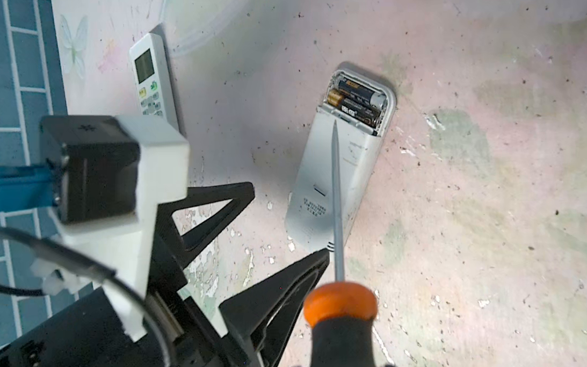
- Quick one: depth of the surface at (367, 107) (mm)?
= 243
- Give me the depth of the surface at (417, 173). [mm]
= 236
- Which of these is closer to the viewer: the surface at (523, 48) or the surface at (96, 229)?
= surface at (96, 229)
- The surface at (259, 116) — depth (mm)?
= 335
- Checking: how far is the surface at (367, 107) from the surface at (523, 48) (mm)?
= 97
